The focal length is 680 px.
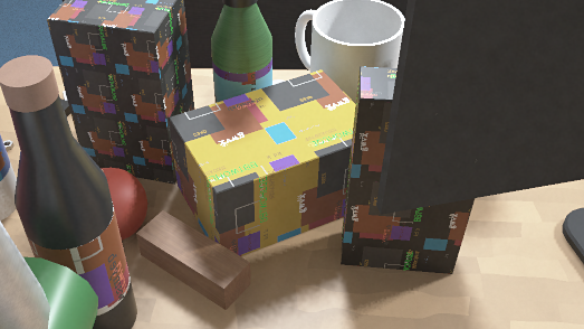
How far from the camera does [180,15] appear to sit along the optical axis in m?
0.568

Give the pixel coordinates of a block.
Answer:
(194, 259)

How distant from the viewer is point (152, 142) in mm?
597

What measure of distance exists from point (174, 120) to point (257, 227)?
0.113 meters

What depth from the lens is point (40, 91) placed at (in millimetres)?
360

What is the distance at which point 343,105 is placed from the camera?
1.914 feet

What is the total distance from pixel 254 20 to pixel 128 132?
14.7 centimetres

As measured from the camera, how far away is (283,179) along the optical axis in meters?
0.532

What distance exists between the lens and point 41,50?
2.306 m

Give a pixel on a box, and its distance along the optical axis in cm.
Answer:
(266, 161), 53.1 cm

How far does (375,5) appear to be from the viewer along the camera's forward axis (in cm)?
67.3

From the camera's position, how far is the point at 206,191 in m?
0.532

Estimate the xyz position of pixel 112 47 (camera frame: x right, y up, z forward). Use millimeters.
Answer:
(-143, 93, 536)

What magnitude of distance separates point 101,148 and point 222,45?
152 millimetres

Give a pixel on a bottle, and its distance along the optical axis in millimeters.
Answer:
(66, 196), 401 millimeters

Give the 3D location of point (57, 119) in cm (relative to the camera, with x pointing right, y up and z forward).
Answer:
(-13.3, 2.6, 37.9)
